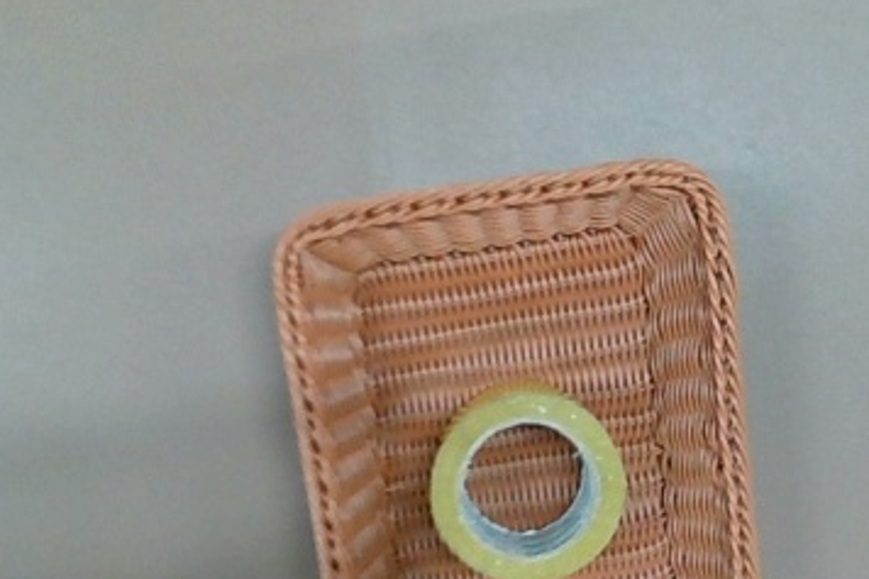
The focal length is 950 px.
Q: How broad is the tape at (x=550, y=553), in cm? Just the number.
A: 10.9
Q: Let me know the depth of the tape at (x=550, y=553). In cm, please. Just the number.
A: 55.5
